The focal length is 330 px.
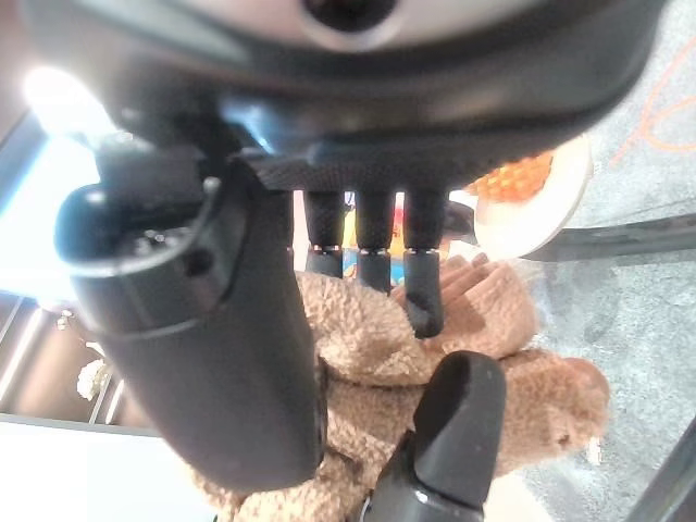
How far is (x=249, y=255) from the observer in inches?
2.41

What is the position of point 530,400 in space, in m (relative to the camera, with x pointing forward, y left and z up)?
(0.108, -0.060, -0.043)

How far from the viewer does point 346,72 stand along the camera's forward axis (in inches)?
1.83

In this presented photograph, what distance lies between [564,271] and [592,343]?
0.135 m

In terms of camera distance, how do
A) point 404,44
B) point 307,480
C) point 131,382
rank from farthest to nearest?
point 307,480 > point 131,382 > point 404,44

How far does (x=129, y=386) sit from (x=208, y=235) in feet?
0.121

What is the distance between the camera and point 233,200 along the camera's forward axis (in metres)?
0.057

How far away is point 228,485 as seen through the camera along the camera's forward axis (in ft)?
0.258

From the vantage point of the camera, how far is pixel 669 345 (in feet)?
1.465

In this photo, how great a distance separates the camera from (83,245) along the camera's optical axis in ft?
0.170

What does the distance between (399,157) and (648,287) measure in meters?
0.605

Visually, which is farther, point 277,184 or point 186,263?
point 277,184

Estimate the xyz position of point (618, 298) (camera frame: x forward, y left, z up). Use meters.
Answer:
(0.517, -0.426, -0.045)

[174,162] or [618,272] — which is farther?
[618,272]

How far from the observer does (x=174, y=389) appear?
0.064 m

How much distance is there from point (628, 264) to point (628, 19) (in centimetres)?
61.9

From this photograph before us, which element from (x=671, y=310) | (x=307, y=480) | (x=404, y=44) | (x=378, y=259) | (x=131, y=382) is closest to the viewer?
(x=404, y=44)

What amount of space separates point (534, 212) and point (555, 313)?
28.4cm

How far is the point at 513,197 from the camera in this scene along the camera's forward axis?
0.444 m

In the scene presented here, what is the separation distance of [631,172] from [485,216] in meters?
0.246

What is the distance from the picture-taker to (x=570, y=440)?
0.349ft

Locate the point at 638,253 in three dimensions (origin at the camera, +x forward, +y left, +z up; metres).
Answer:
(0.495, -0.441, 0.024)

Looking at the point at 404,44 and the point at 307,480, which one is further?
the point at 307,480
